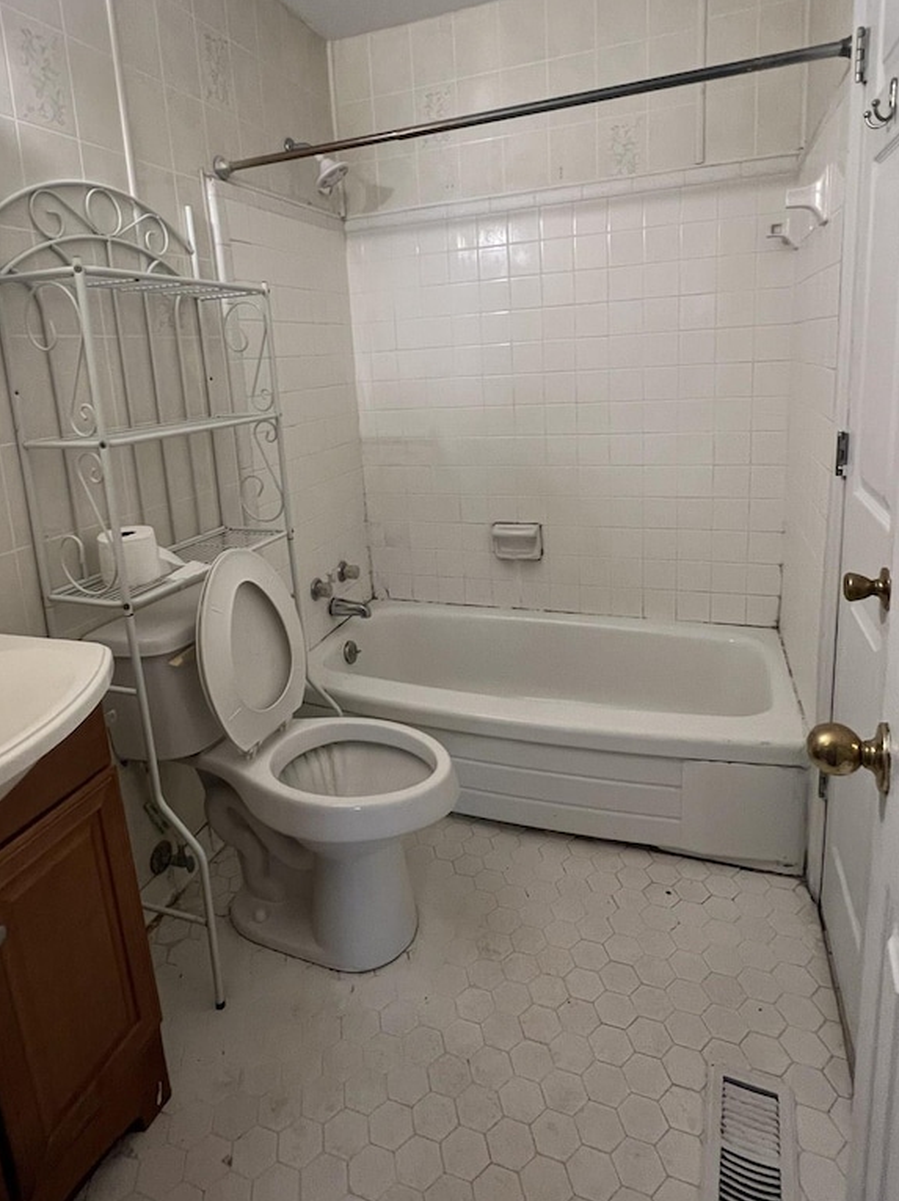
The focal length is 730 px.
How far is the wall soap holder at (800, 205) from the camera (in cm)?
167.6
